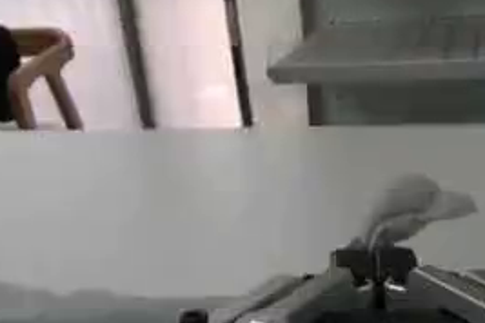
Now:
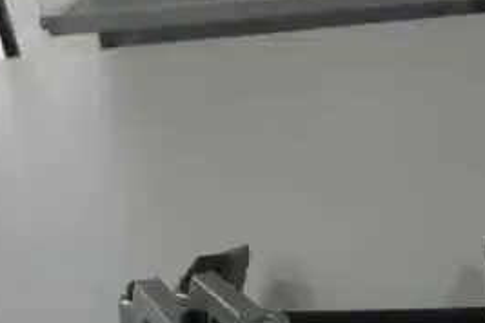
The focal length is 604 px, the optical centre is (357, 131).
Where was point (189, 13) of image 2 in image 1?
[398, 72]
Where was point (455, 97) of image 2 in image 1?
out of view
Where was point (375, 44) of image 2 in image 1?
out of view
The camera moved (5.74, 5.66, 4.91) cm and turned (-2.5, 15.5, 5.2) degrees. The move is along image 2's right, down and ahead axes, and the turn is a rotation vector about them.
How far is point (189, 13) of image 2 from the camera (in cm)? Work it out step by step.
In image 1: (398, 72)
Lens distortion: small
Without the rotation = (398, 72) rotated by (2.5, -15.5, -5.2) degrees = (226, 48)
Disparity in x = 226 - 189 = 37 px
Pixels from centre = 226 - 357 = -131 px
Depth = (focal length * move right - pixels from centre * move ahead) / disparity = (604 * 5.74 - (-131) * 4.91) / 37 = (3466.96 - (-643.21)) / 37 = 4110.17 / 37 = 111.1 cm
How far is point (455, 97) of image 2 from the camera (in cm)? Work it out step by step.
In image 1: out of view, so can't triangulate
Estimated depth ~ 40.7 cm
